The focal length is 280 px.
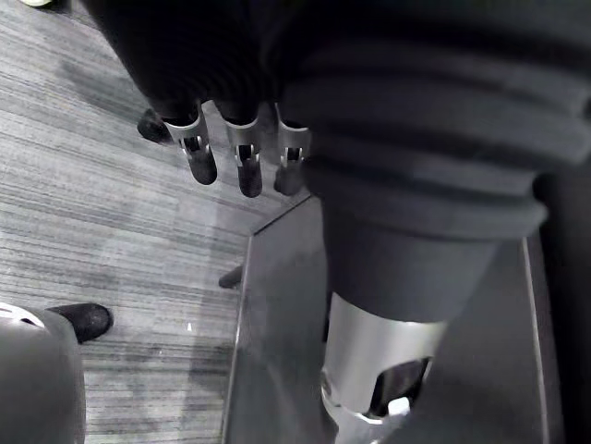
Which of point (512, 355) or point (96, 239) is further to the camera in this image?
point (96, 239)

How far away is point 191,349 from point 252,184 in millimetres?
495

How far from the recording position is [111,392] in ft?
1.599

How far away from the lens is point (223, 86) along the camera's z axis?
0.064 meters

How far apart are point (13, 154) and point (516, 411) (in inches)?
28.41

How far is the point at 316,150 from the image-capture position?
0.173 ft

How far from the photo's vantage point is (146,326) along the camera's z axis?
0.530m

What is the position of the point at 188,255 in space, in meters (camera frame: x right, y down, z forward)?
(-0.241, 0.053, 0.588)

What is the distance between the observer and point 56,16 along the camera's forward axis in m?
0.546

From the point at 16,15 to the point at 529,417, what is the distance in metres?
0.895

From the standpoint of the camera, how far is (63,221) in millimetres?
495

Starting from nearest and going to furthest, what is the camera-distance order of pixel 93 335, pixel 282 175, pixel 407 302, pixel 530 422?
pixel 407 302 < pixel 530 422 < pixel 282 175 < pixel 93 335

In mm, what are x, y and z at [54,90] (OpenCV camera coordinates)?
(-468, -265, 522)

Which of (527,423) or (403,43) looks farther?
(527,423)

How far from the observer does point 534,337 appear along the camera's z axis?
0.115 metres

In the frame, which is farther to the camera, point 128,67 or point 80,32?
point 80,32

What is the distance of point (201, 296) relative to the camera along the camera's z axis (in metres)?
0.587

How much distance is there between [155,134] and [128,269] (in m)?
0.278

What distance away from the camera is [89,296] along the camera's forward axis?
495 mm

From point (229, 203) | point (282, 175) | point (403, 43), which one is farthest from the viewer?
point (229, 203)

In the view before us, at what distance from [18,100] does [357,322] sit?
721 mm

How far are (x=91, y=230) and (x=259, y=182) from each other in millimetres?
476

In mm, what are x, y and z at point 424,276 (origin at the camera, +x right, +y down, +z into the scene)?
(24, 9, 55)
